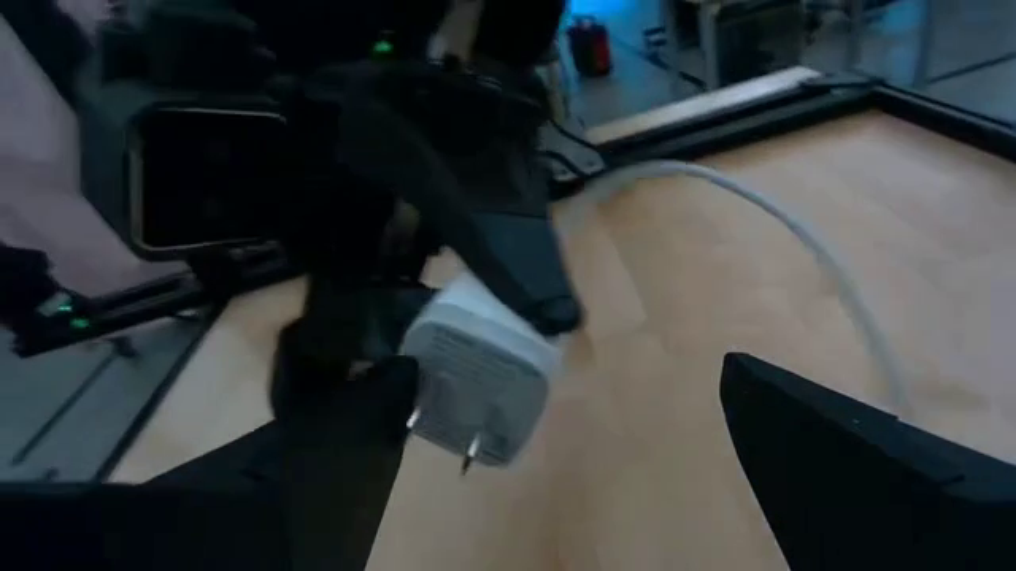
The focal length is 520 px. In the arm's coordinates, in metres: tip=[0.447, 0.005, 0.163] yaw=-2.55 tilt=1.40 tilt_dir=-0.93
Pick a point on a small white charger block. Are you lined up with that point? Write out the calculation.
Small white charger block: at (481, 351)
Going straight down, the gripper lands at: (562, 374)
Error right in the picture: about -0.014 m
Error up in the picture: about -0.004 m
Picture right, in the arm's axes = (cos(yaw), sin(yaw)) = (cos(-2.55), sin(-2.55)) = (-0.830, -0.558)
Picture up, in the arm's axes = (-sin(yaw), cos(yaw)) = (0.558, -0.830)
Move = error right * picture right + error up * picture up = -0.014 * (-0.830, -0.558) + (-0.004) * (0.558, -0.830) = (0.009, 0.011) m
Target = tip + move = (0.447, 0.005) + (0.009, 0.011) = (0.456, 0.016) m
Length of the move = sqrt(0.009^2 + 0.011^2) = 0.014 m
Lined up (within 0.02 m)? 0.014 < 0.02, so yes
